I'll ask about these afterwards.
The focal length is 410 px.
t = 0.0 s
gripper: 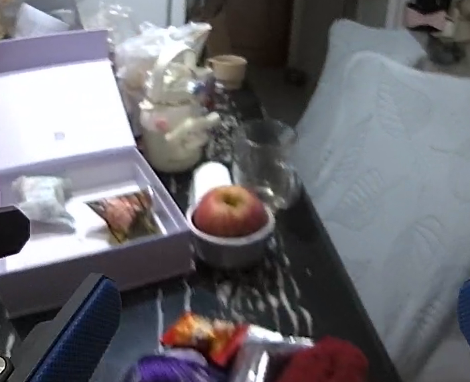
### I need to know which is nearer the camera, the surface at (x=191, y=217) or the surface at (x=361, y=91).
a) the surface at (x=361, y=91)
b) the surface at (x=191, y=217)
b)

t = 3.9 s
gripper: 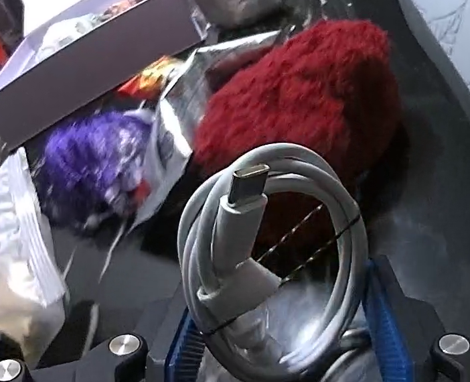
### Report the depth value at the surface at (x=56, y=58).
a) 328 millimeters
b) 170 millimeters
a)

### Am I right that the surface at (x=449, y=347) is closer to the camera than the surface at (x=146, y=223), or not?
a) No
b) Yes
b)

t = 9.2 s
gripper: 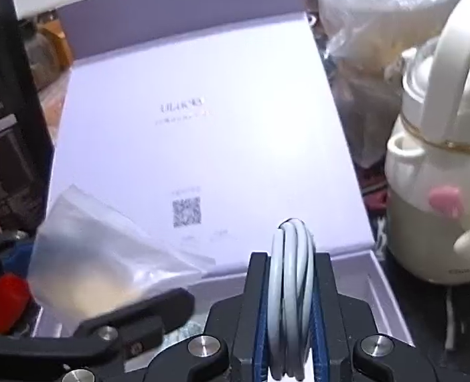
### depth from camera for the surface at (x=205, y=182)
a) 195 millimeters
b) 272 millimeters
b)

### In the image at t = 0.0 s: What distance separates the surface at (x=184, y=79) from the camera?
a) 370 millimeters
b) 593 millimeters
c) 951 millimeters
b)

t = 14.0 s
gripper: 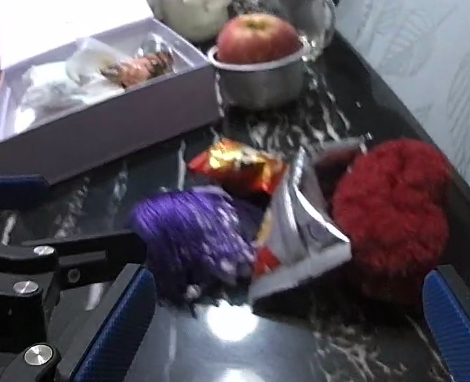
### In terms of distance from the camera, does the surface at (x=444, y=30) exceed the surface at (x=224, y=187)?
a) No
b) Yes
b)

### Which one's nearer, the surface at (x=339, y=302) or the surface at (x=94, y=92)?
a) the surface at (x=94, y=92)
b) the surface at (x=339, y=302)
b)

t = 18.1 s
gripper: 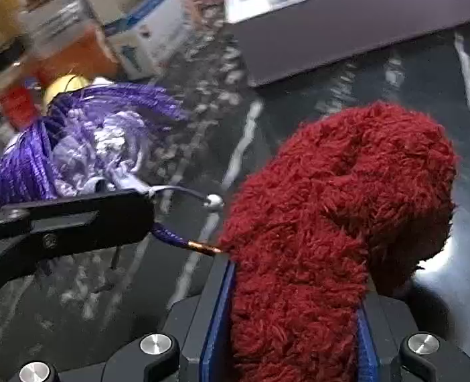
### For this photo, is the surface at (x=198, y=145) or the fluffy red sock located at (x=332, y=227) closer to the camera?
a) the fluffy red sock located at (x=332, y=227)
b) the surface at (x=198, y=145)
a)

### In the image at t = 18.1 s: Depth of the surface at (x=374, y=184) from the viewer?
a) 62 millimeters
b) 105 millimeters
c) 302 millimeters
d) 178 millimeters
b)

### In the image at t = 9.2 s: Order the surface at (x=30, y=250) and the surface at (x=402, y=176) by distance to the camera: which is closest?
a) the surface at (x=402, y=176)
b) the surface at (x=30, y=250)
b)

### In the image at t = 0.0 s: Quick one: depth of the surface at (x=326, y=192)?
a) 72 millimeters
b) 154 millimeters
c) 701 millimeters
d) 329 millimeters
c)

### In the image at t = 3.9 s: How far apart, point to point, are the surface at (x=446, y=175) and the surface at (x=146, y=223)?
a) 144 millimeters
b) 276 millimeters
a)

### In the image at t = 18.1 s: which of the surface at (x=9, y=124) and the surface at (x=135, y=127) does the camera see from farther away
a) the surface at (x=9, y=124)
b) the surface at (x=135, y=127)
a)

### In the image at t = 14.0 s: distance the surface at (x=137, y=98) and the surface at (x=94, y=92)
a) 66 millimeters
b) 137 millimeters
b)

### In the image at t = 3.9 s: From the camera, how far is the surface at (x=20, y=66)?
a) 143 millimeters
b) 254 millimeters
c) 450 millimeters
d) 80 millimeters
c)

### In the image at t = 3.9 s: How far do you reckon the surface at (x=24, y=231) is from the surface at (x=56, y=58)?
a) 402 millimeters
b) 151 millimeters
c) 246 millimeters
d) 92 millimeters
c)

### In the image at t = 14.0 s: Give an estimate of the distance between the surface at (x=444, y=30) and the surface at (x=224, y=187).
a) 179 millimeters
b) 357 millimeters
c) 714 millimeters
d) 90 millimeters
b)

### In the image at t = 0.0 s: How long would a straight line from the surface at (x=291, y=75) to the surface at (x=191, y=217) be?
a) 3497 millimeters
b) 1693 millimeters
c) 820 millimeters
a)

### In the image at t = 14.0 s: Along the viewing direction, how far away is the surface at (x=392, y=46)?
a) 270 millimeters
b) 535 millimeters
b)

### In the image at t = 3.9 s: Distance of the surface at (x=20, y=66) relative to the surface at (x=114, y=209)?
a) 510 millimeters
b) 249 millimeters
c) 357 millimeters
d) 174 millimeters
c)

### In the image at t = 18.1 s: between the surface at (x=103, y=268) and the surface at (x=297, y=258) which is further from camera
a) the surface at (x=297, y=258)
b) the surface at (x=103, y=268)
b)

